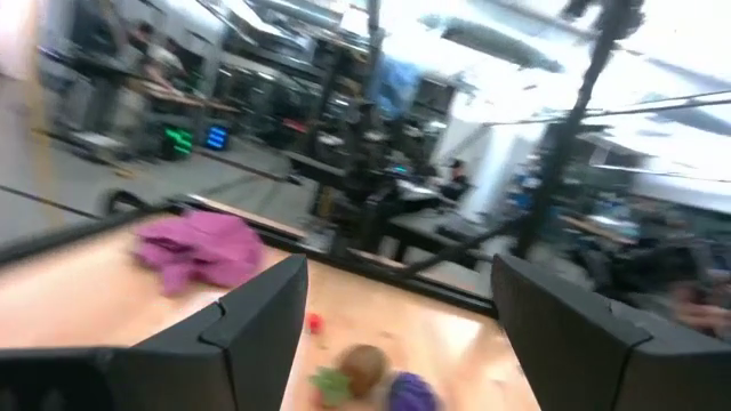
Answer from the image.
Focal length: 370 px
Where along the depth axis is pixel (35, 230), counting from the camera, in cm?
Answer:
207.4 centimeters
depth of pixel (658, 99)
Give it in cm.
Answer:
370.3 centimeters
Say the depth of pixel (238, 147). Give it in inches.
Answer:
193.9 inches
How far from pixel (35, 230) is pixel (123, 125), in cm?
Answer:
202.5 centimeters
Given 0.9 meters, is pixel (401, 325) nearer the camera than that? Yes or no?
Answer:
yes
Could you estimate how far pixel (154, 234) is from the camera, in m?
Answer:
0.561 meters
